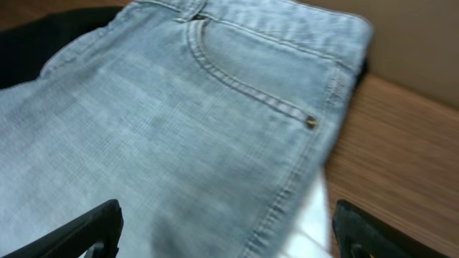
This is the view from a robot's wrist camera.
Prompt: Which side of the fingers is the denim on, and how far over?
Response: 0.033 meters to the left

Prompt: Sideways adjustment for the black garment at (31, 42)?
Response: 0.189 meters to the left

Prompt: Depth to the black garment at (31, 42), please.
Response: 0.220 meters

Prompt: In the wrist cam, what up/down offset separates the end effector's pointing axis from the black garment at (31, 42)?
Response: 0.050 meters up

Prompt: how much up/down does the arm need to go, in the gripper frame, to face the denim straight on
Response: 0.014 meters up

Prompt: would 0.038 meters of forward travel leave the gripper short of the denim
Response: Yes

